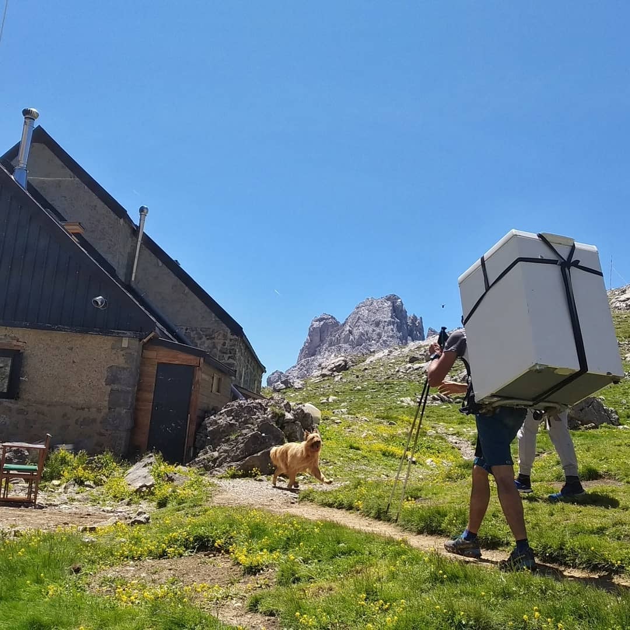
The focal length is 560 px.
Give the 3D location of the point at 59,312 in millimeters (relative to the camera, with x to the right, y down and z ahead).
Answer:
(-6814, -70, 15023)

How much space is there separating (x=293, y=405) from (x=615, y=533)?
1179cm

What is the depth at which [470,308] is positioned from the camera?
483 centimetres

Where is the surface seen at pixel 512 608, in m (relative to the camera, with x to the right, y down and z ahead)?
(1.23, 1.82, 3.50)

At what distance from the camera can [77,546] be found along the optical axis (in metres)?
5.73

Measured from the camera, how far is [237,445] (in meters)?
13.1

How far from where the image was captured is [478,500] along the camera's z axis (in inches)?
192

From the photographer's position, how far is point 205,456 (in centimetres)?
1338

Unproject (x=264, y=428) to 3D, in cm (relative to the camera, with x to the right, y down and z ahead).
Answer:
(-120, 271, 1343)

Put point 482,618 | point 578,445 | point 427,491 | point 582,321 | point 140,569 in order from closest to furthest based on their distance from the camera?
point 482,618 < point 582,321 < point 140,569 < point 427,491 < point 578,445

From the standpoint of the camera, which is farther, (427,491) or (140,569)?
(427,491)

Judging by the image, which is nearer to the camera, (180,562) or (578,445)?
(180,562)

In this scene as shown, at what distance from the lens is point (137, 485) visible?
34.1 ft

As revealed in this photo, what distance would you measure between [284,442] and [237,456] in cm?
128

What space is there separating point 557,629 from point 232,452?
34.1ft

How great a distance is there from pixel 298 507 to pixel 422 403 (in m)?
2.79

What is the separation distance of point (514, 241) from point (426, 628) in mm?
2811

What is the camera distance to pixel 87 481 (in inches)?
445

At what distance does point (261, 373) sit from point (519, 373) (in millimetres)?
26532

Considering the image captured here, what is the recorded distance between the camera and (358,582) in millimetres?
4195

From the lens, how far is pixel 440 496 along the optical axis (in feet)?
26.0

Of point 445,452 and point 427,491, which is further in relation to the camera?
point 445,452

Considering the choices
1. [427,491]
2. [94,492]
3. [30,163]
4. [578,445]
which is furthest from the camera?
[30,163]
